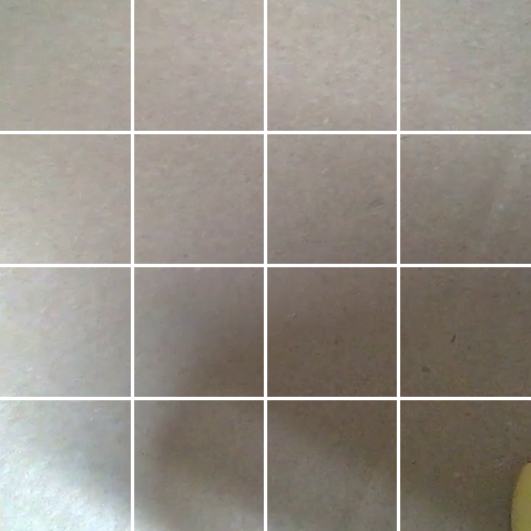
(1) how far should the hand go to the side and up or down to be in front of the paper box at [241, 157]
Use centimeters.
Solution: Centering the claw on the paper box at [241, 157] means moving it 0.2 centimetres to the left and 4.5 centimetres up.
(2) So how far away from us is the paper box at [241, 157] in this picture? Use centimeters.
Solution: Relative to the camera, the paper box at [241, 157] sits at a depth of 11.7 centimetres.
